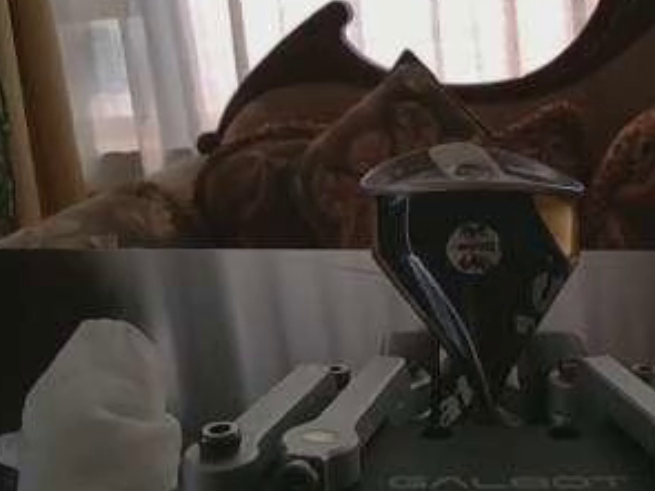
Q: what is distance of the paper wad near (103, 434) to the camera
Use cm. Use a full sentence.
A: Along the camera's viewing axis, the paper wad near (103, 434) is 26.6 centimeters out.
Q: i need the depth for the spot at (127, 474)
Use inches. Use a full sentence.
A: The spot at (127, 474) has a depth from the camera of 10.2 inches.
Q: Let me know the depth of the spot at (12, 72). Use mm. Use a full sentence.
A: In camera coordinates, the spot at (12, 72) has a depth of 2616 millimeters.
